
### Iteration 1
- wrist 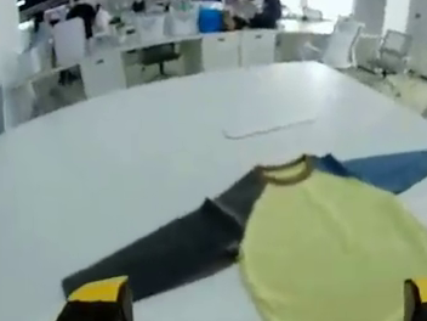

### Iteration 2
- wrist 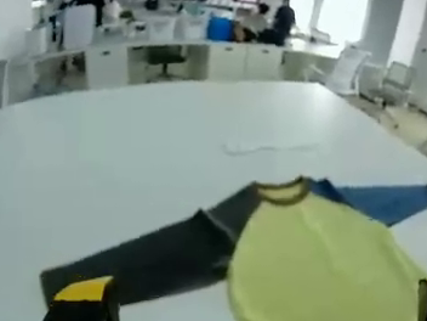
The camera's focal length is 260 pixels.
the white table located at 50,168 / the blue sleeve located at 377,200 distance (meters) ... 0.81
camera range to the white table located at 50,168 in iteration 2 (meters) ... 0.56
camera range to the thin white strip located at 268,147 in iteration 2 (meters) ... 0.69
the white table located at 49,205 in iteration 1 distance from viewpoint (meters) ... 0.52
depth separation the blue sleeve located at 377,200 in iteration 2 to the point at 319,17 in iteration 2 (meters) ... 5.29
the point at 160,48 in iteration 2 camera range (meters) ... 3.12
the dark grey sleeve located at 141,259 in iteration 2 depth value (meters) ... 0.38
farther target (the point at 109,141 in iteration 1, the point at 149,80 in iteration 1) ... point at 149,80 in iteration 1
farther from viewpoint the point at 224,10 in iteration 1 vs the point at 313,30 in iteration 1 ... point at 313,30 in iteration 1
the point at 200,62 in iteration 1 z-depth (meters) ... 2.49
